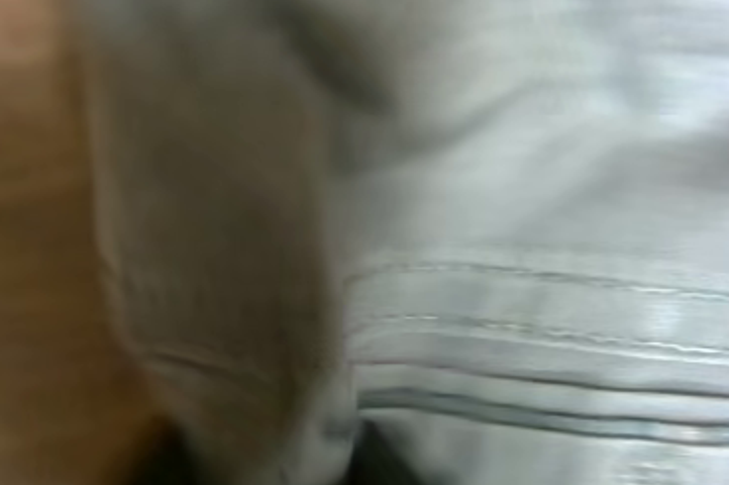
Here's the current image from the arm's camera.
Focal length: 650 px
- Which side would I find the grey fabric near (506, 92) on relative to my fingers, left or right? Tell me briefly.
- right
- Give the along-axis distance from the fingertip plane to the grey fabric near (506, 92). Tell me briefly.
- The grey fabric near (506, 92): 1.6 centimeters.
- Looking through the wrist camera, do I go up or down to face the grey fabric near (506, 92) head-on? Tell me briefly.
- Up, as the camera sees it.
